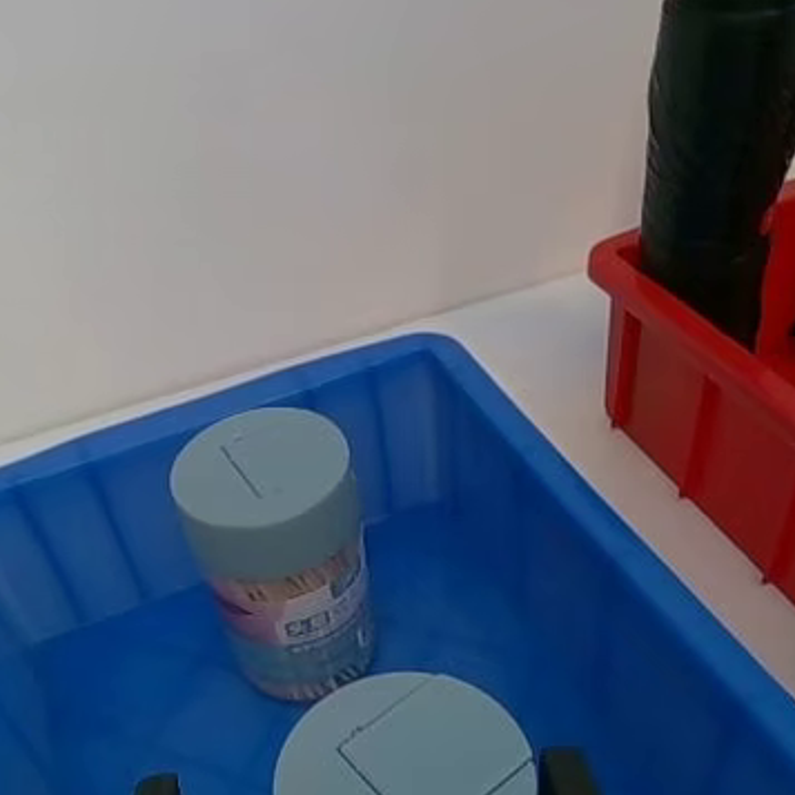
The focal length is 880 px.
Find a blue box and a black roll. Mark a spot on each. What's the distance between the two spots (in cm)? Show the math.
Blue box: at (76, 664), depth: about 28.9 cm
Black roll: at (738, 59), depth: about 24.2 cm
Offset across the image: about 26.5 cm
Depth offset = 28.9 - 24.2 = 4.7 cm
Straight-line distance = sqrt(offset across the image^2 + depth offset^2) = sqrt(26.5^2 + 4.7^2) = 26.9 cm
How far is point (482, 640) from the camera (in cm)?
27.9
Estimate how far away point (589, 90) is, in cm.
38.7
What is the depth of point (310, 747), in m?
0.167
